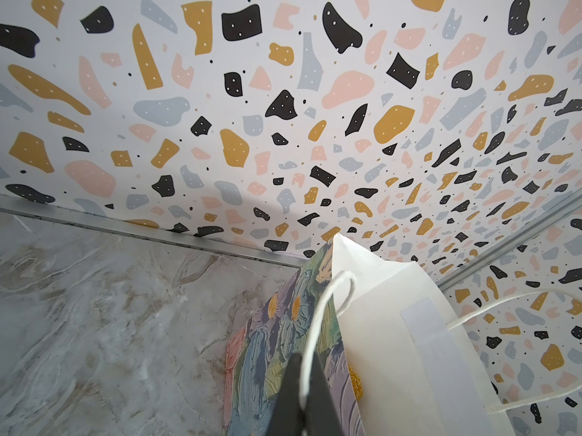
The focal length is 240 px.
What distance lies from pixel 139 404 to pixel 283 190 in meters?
0.341

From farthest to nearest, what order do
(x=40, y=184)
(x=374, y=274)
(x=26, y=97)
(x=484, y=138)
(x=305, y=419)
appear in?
(x=484, y=138)
(x=40, y=184)
(x=26, y=97)
(x=374, y=274)
(x=305, y=419)

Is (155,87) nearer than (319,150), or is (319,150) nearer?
(155,87)

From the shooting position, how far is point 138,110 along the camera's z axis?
31.8 cm

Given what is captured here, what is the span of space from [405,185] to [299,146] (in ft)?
0.807

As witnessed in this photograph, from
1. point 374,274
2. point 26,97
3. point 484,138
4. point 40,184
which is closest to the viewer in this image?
point 374,274

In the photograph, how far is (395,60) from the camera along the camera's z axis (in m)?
0.326

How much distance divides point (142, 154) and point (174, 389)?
0.297m

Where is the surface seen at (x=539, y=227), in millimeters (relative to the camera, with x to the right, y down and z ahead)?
(700, 24, 649)

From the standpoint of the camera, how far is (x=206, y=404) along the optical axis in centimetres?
31.0

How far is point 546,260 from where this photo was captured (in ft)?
2.065

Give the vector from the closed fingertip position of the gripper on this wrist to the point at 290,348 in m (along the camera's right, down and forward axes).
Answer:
(-0.004, 0.044, 0.100)

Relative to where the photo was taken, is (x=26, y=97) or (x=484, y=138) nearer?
(x=26, y=97)

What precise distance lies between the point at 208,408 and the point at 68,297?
22.0 centimetres

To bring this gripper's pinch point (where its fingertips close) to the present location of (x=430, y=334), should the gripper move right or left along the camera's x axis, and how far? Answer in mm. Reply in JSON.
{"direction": "right", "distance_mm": 139}

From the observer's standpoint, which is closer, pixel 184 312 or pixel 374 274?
pixel 374 274

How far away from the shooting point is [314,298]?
18.4cm

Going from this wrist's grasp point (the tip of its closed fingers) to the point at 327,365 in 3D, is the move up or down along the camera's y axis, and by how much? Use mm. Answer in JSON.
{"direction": "down", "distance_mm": 28}

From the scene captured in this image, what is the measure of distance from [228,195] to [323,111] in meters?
0.206

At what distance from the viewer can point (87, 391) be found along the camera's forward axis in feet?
0.882

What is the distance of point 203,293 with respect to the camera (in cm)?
40.2

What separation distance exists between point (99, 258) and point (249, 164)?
0.824ft

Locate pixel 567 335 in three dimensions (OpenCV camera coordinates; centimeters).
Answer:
(71.3, 28.2, 57.9)

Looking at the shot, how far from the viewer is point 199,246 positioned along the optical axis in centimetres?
46.3

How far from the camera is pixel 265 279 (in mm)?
482

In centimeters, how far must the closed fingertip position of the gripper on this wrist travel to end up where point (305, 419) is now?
2.6

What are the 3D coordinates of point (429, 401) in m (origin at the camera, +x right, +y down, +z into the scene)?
(0.131, 0.162, 0.217)
